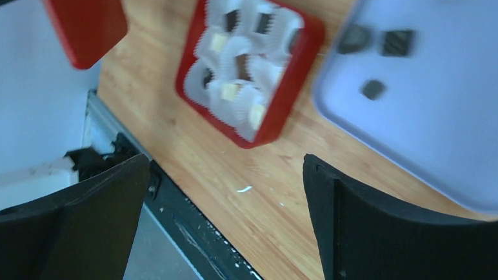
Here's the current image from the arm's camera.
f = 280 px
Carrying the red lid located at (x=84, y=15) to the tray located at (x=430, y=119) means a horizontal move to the right in the frame.
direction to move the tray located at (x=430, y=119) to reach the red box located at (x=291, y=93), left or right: left
